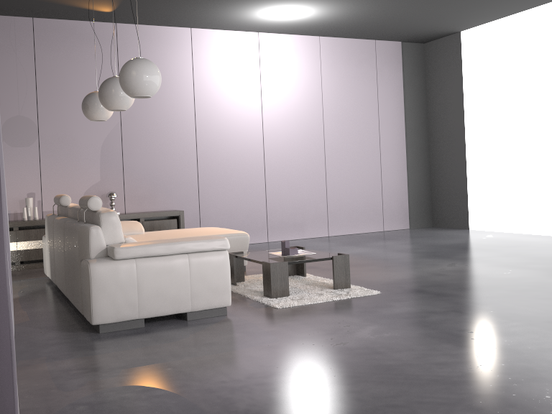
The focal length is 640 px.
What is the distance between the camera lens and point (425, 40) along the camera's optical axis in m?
10.0

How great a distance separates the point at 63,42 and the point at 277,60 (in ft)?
9.66

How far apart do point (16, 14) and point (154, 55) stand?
1.72 m

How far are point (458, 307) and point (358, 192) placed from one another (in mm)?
5587

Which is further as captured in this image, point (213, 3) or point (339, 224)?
point (339, 224)

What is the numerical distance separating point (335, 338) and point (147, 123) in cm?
545

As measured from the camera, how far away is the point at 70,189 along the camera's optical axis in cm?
796

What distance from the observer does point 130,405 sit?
8.89 ft

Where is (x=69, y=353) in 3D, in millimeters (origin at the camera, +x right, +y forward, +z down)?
(-1148, 3594, 812)

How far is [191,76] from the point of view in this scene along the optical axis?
858 centimetres

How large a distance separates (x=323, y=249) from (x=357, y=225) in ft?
6.47

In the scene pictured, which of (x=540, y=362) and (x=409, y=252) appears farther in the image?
(x=409, y=252)

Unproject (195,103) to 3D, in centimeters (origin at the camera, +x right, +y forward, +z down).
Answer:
(-110, 862, -140)

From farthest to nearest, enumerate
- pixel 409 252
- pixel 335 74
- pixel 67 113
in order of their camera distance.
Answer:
pixel 335 74 > pixel 67 113 > pixel 409 252

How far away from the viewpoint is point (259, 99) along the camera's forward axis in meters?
9.02

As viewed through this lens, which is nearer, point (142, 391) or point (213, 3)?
point (142, 391)

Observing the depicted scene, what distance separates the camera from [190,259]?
4.23 metres

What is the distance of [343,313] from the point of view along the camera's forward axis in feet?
14.0

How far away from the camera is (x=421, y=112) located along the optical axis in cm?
1028

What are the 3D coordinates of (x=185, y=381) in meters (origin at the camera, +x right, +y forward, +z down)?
(-0.42, 2.99, 0.81)

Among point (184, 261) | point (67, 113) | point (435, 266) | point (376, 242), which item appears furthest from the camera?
point (376, 242)

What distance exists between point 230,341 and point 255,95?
5803 mm

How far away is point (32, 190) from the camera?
777 centimetres
